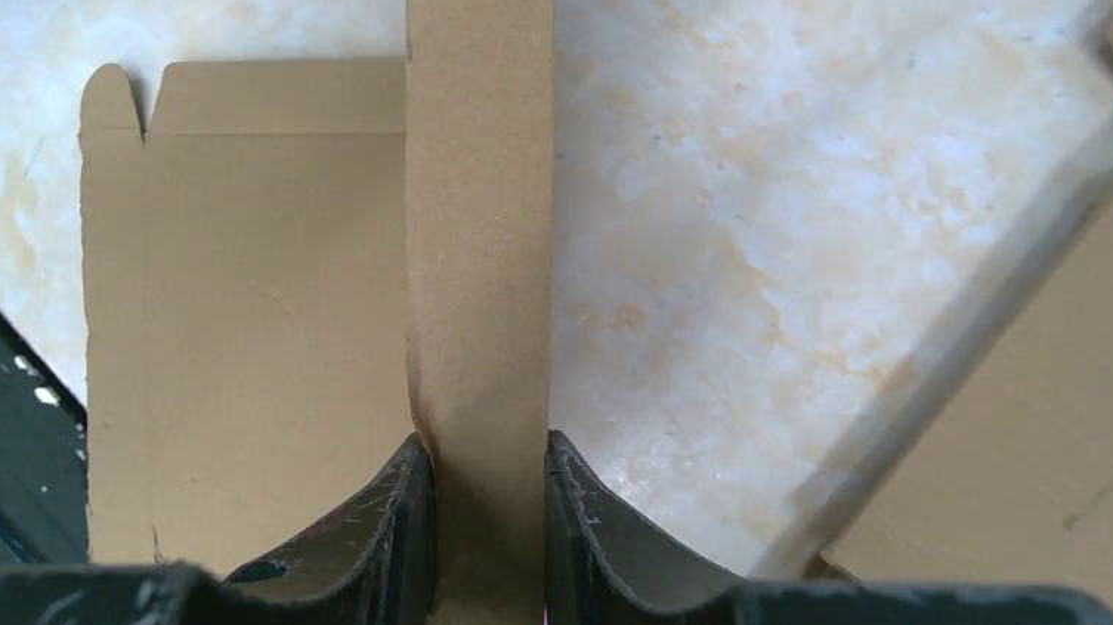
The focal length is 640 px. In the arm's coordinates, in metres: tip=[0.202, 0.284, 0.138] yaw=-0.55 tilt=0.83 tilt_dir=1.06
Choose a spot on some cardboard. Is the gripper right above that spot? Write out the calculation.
Cardboard: pixel (478, 36)
Going straight down, the gripper lands at: (490, 442)
Gap right in the picture ≈ -0.002 m
Gap up in the picture ≈ 0.081 m
Picture right, in the arm's axes = (cos(yaw), sin(yaw)) = (cos(-0.55), sin(-0.55)) = (0.853, -0.523)
Picture up, in the arm's axes = (-sin(yaw), cos(yaw)) = (0.523, 0.853)
Move = gap right × picture right + gap up × picture up = -0.002 × (0.853, -0.523) + 0.081 × (0.523, 0.853) = (0.041, 0.070) m
New position = tip + move = (0.202, 0.284) + (0.041, 0.070) = (0.243, 0.354) m
Distance to move = √(0.041² + 0.070²) = 0.081 m
Lined up (within 0.02 m)? 0.081 ≥ 0.02, so no
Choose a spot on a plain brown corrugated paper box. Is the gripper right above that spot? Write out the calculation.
Plain brown corrugated paper box: pixel (1001, 506)
Going straight down, the gripper lands at: (490, 442)
Gap right in the picture ≈ 0.183 m
Gap up in the picture ≈ -0.037 m
Picture right, in the arm's axes = (cos(yaw), sin(yaw)) = (cos(-0.55), sin(-0.55)) = (0.853, -0.523)
Picture up, in the arm's axes = (-sin(yaw), cos(yaw)) = (0.523, 0.853)
Move = gap right × picture right + gap up × picture up = 0.183 × (0.853, -0.523) + (-0.037) × (0.523, 0.853) = (0.137, -0.127) m
New position = tip + move = (0.202, 0.284) + (0.137, -0.127) = (0.339, 0.157) m
Distance to move = √(0.137² + (-0.127)²) = 0.187 m
Lined up (within 0.02 m)? 0.187 ≥ 0.02, so no
